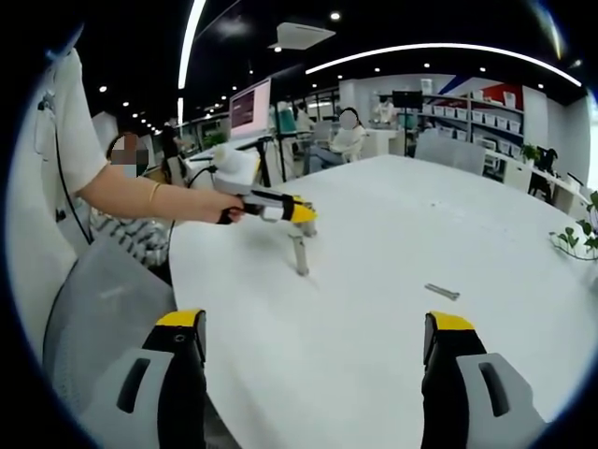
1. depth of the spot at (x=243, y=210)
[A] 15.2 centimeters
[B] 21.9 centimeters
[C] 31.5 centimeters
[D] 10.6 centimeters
[C] 31.5 centimeters
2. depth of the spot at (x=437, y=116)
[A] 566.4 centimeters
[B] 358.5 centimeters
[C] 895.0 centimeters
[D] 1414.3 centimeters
[B] 358.5 centimeters
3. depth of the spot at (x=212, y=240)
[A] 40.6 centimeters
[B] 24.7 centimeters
[A] 40.6 centimeters
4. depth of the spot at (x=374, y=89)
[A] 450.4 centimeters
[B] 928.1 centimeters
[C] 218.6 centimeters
[A] 450.4 centimeters
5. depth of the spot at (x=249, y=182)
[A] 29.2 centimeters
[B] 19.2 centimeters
[A] 29.2 centimeters
